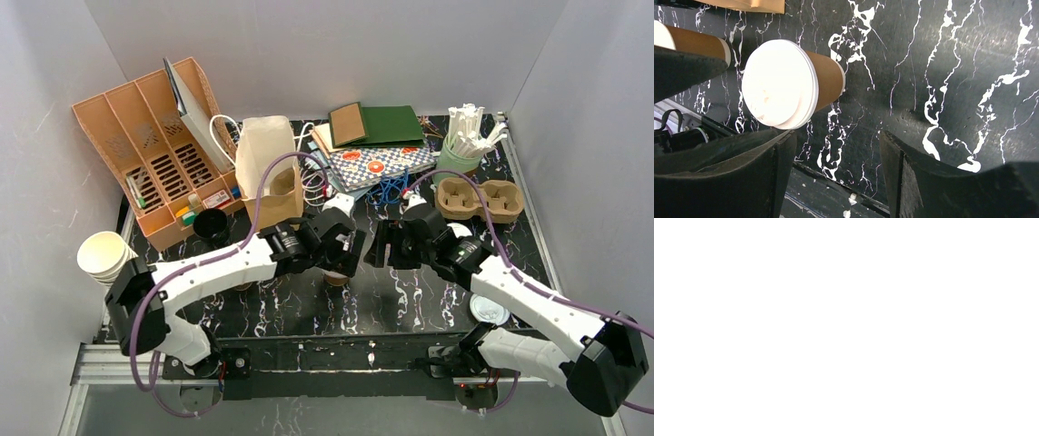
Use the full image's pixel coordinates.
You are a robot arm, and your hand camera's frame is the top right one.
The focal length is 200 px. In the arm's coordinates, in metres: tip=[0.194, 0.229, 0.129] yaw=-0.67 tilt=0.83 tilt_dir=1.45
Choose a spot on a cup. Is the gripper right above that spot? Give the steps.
Cup: at (829, 79)
Going straight down, the gripper lands at: (885, 109)
Gap right in the image ≈ -0.049 m
Gap up in the image ≈ 0.038 m
Image right, in the arm's axes = (cos(yaw), sin(yaw)) = (cos(-0.67), sin(-0.67)) = (0.784, -0.621)
Image up, in the arm's axes = (-sin(yaw), cos(yaw)) = (0.621, 0.784)
Move = gap right * image right + gap up * image up = -0.049 * (0.784, -0.621) + 0.038 * (0.621, 0.784) = (-0.015, 0.060) m
Target = tip + move = (0.194, 0.229) + (-0.015, 0.060) = (0.179, 0.289) m
Distance to move = sqrt((-0.015)^2 + 0.060^2) = 0.062 m
Lined up (within 0.02 m)? 0.062 >= 0.02, so no
